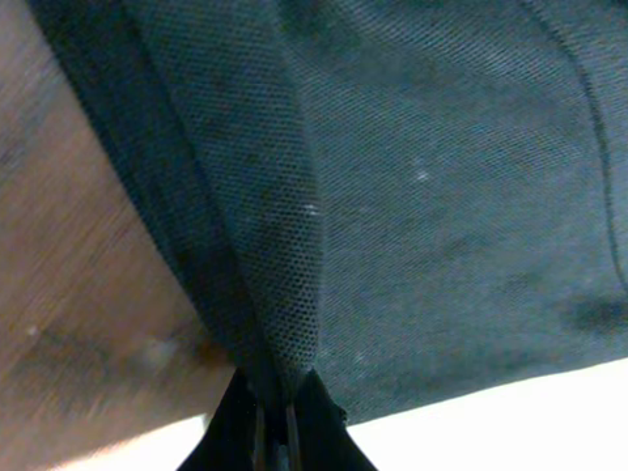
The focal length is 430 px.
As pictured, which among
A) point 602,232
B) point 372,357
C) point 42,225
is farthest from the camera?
point 602,232

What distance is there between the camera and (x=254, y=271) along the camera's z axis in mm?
87

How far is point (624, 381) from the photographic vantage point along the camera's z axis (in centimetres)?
16.3

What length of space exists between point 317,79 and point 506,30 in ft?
0.15

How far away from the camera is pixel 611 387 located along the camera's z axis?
6.29 inches

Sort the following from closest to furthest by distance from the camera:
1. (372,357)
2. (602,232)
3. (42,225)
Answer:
(42,225) → (372,357) → (602,232)

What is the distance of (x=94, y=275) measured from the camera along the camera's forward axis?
0.08m

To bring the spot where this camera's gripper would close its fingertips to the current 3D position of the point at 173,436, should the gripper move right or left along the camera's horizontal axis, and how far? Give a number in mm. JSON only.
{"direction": "left", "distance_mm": 22}

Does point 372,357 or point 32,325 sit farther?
point 372,357

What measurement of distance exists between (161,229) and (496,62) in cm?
8.4

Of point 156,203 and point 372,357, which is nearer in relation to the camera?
point 156,203

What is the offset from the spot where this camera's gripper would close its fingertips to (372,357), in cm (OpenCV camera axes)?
(2.4, -0.3, 1.5)

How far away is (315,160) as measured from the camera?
0.09m

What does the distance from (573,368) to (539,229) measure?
54mm

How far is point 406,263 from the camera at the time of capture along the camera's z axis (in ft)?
0.35

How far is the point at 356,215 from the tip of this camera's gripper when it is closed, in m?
0.04

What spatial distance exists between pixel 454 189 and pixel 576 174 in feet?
0.13

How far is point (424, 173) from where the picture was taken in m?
0.10

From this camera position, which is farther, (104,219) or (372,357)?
(372,357)

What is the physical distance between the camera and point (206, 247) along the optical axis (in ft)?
0.28

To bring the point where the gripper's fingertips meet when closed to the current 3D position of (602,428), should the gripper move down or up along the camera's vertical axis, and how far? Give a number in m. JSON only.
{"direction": "down", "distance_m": 0.035}

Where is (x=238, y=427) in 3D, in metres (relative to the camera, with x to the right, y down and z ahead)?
(-0.011, 0.029, 0.062)

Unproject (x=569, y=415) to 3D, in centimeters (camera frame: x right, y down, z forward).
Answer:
(8.7, 6.2, 15.4)

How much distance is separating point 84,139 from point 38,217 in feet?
0.05

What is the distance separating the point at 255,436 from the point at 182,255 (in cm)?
3.9

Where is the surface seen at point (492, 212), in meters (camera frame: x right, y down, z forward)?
(0.046, -0.006, 0.115)

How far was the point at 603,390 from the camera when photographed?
0.520 feet
